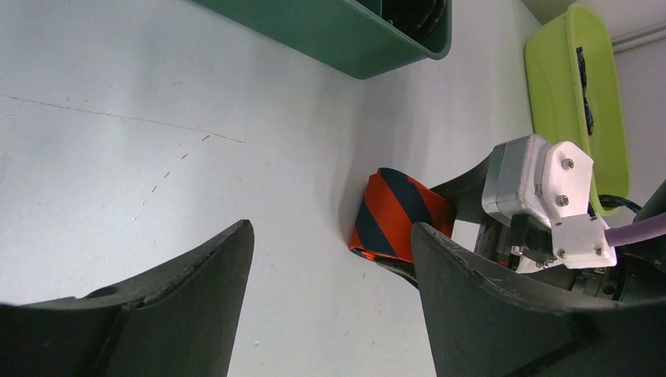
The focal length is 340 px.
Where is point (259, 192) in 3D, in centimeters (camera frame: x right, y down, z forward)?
(-5.5, 0.2, 24.5)

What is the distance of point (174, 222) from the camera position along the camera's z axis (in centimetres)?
20.6

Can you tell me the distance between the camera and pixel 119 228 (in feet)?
0.614

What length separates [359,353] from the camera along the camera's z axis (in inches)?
11.51

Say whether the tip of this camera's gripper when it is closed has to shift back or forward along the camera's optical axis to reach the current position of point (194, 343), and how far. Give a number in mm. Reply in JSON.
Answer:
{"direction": "back", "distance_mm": 61}

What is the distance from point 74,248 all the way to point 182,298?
0.443ft

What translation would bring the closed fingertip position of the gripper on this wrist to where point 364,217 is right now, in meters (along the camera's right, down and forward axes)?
(0.027, 0.005, 0.130)

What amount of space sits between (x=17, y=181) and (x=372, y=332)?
0.271 metres

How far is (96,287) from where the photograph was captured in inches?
7.03

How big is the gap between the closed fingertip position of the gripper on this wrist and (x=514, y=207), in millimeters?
90

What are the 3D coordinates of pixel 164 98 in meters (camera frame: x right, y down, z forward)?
(-0.106, -0.056, 0.208)

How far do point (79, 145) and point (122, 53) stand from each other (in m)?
0.060

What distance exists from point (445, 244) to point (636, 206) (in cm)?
71.5

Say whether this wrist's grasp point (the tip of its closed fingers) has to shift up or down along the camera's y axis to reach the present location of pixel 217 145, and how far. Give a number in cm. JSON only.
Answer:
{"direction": "up", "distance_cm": 4.7}

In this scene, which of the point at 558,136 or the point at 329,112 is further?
the point at 558,136

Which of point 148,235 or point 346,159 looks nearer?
point 148,235

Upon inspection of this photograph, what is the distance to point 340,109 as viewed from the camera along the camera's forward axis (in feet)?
0.989

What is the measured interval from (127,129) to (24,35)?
0.061m

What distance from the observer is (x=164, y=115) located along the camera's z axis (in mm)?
207

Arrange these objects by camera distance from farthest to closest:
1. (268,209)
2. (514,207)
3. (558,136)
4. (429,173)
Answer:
1. (558,136)
2. (429,173)
3. (268,209)
4. (514,207)

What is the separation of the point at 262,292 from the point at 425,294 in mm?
144

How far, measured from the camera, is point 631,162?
68.2cm

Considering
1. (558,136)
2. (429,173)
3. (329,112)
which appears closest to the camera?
(329,112)

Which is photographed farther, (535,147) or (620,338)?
(535,147)

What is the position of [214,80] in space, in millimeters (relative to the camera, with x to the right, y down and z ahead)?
(-82, -74, 229)

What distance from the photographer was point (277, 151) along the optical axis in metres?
0.257

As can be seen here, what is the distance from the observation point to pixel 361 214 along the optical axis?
28.6cm
